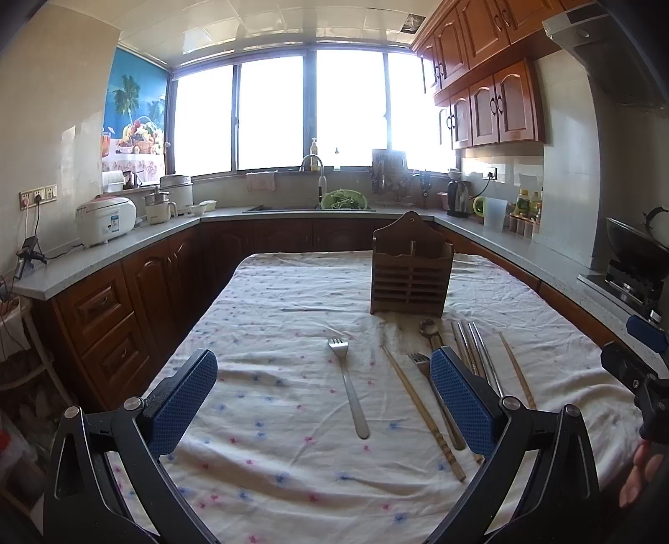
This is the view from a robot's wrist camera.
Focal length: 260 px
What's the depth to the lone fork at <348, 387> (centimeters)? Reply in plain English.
The range from the camera to the lone fork at <348, 387> is 30.1 cm.
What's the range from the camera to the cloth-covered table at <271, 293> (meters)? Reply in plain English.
In camera coordinates, the cloth-covered table at <271, 293> has a depth of 0.559 m.
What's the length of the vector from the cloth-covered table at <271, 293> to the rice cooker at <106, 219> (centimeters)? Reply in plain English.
The estimated distance from the rice cooker at <106, 219> to the cloth-covered table at <271, 293> is 100.7 cm.
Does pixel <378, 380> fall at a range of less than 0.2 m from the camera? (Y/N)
N.
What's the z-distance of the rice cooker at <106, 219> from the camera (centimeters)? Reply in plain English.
The range from the camera to the rice cooker at <106, 219> is 88.4 cm.
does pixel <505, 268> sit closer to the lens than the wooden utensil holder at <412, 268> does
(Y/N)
N.
